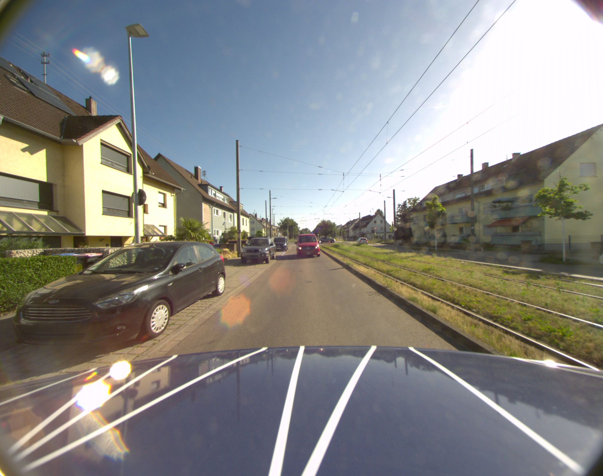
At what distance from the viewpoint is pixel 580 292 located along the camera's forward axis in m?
6.01

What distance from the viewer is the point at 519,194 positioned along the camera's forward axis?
22.5 m

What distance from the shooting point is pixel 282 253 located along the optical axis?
2438 centimetres

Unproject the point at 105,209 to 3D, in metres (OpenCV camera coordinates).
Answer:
(-11.09, -1.72, 11.92)

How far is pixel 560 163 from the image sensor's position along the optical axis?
20.5m

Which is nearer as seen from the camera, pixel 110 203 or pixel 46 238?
pixel 46 238

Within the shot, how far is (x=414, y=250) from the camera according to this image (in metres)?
27.1

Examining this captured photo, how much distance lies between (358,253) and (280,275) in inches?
477

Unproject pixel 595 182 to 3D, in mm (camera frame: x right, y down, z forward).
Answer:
(27888, -5549, 20165)

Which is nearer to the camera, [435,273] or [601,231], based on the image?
[435,273]

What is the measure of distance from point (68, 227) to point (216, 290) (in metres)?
10.7

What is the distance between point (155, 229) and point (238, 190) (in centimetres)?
701

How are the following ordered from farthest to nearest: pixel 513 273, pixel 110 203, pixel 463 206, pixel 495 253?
pixel 463 206, pixel 495 253, pixel 110 203, pixel 513 273

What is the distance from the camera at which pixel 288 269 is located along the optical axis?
11413 millimetres

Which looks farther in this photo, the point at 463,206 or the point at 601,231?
the point at 463,206

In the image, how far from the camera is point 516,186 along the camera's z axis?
74.7ft

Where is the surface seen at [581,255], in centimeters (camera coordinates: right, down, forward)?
(2149, 115, 1631)

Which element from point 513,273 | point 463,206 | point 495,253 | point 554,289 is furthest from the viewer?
point 463,206

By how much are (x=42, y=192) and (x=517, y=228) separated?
115ft

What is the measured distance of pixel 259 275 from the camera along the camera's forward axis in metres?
10.00

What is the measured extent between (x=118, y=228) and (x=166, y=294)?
12.3 meters

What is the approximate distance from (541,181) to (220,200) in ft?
120

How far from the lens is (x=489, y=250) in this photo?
22.9 meters
